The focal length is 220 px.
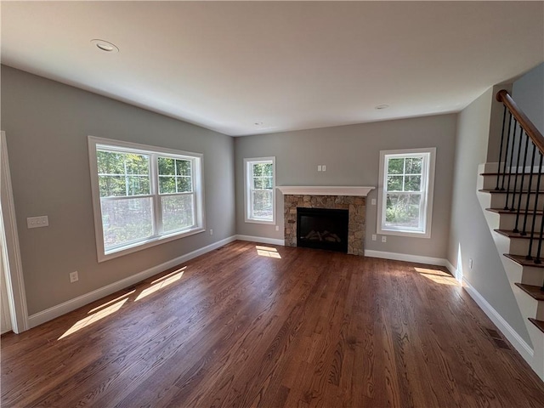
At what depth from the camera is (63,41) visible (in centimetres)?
171

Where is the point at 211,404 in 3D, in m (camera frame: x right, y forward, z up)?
(-0.41, 1.48, -1.34)

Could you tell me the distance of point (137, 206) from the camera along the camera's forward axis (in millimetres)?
3367

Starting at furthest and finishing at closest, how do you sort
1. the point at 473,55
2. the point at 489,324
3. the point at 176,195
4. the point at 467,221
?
the point at 176,195
the point at 467,221
the point at 489,324
the point at 473,55

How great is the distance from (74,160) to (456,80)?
14.3ft

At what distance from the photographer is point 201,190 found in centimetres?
448

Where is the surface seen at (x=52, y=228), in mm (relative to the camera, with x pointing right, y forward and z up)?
(-2392, 2410, -264)

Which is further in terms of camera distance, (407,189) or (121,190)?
(407,189)

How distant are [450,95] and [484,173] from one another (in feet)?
3.52

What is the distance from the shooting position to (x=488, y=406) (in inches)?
57.3

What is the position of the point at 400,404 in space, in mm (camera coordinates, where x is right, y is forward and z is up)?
(855, 1470, -1329)

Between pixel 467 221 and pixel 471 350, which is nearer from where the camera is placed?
pixel 471 350

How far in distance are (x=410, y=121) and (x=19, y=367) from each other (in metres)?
5.65

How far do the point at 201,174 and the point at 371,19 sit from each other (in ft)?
12.1

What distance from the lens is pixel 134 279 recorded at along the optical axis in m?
3.27

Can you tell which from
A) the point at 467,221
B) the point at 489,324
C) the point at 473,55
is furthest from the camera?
the point at 467,221

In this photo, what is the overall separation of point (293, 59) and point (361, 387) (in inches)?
105

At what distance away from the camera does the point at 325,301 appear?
2.75m

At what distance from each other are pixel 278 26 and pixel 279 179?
3610mm

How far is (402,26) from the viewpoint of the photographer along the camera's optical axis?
1.55m

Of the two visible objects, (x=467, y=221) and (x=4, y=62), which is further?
(x=467, y=221)

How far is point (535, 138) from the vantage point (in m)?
1.83

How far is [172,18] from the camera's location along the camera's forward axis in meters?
1.47
